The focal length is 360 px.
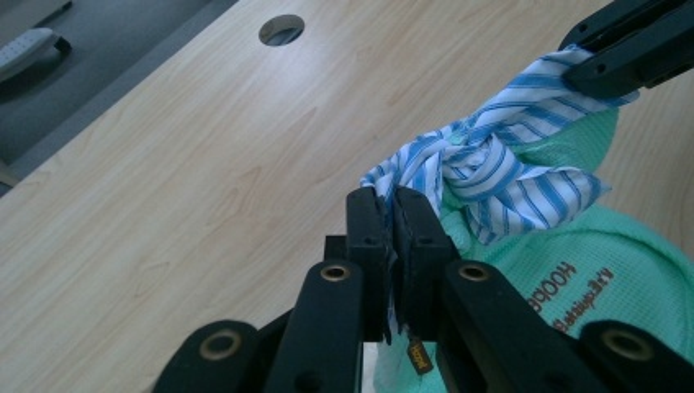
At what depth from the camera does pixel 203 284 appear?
0.805 ft

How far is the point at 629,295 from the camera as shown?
0.632 ft

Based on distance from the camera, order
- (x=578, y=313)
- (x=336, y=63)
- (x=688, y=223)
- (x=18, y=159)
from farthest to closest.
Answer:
1. (x=18, y=159)
2. (x=336, y=63)
3. (x=688, y=223)
4. (x=578, y=313)

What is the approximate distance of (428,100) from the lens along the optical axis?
0.288 metres

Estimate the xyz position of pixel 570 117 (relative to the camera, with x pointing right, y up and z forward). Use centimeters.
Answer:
(7.8, 2.7, 12.2)

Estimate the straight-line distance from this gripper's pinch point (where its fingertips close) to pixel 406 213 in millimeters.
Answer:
29

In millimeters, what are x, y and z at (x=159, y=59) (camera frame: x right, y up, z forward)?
(-623, 457, 1181)

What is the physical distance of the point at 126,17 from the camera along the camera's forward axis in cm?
133.0

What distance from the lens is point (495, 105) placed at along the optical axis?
0.116 metres

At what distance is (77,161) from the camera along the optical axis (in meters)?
0.319

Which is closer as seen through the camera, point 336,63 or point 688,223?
point 688,223

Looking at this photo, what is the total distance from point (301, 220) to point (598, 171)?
0.676ft

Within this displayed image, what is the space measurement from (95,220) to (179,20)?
1242 mm

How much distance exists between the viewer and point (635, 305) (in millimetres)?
191

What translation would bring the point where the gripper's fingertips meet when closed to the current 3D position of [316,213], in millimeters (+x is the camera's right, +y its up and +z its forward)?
(-31, -6, 144)

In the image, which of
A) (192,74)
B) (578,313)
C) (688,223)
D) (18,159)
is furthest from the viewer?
(18,159)

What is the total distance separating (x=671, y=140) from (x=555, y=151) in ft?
0.625

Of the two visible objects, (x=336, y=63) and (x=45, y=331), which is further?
(x=336, y=63)

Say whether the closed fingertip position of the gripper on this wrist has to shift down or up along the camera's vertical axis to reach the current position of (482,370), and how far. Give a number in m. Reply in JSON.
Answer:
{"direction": "down", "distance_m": 0.020}

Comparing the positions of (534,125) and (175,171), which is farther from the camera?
(175,171)

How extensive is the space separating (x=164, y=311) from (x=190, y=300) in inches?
0.76

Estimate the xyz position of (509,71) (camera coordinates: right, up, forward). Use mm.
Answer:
(135, 102, 289)

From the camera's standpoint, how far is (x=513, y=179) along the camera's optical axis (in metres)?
0.108

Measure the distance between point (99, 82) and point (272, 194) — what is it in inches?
49.13

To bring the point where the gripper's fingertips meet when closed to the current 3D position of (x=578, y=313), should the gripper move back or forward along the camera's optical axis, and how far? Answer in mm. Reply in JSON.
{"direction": "forward", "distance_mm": 79}

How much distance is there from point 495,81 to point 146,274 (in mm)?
307

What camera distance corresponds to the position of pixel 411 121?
28.2cm
